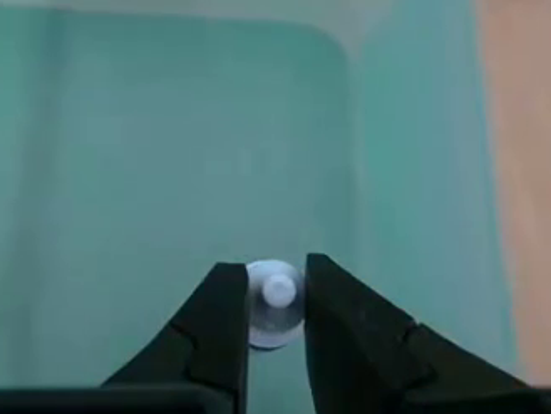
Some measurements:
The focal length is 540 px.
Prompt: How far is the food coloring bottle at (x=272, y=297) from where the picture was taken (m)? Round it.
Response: 0.10 meters

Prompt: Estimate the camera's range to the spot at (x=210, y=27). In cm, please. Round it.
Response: 19 centimeters

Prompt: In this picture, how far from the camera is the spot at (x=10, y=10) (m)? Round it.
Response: 0.18 meters

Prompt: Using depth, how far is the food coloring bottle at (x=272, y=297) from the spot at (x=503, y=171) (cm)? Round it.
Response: 13 centimeters

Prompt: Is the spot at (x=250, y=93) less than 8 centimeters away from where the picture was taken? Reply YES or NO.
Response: NO

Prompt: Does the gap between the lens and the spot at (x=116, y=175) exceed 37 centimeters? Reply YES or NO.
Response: NO

